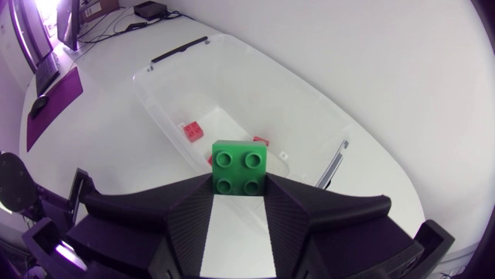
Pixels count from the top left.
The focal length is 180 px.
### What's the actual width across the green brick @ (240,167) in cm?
3.0 centimetres.

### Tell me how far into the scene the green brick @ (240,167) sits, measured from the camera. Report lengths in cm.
9.5 centimetres.

